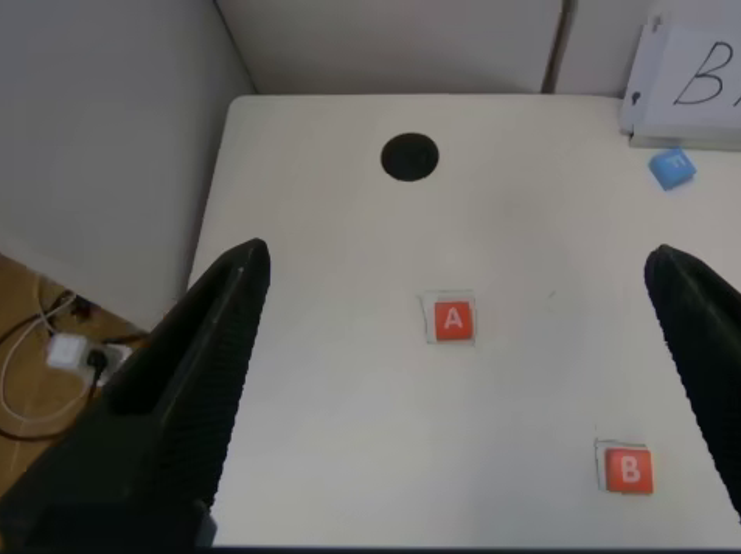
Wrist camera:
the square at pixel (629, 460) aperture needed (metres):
0.033
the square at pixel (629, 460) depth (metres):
0.374
